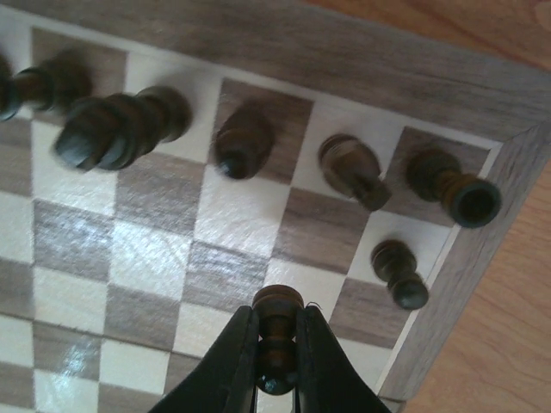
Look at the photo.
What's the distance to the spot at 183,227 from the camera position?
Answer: around 12.7 centimetres
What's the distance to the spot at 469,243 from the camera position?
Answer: around 12.5 centimetres
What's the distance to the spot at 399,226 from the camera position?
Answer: around 12.4 centimetres
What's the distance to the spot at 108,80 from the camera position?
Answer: around 10.9 centimetres
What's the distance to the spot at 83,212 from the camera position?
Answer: around 12.6 centimetres
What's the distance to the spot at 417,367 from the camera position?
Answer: around 14.8 centimetres
